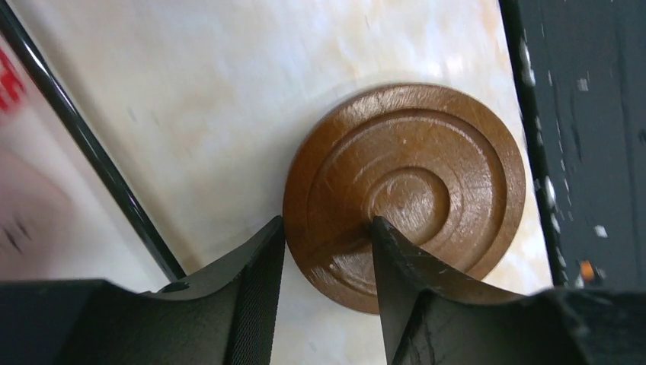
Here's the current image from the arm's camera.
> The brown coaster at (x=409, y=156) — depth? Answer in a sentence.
In this image, the depth of the brown coaster is roughly 138 millimetres.
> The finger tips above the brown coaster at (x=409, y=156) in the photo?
No.
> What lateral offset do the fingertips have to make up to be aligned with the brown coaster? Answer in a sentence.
The side offset from the fingertips to the brown coaster works out to 34 millimetres to the right.
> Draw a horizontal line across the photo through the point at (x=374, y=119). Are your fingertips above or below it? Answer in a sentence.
The fingertips appear below the point at (x=374, y=119) in the photo.
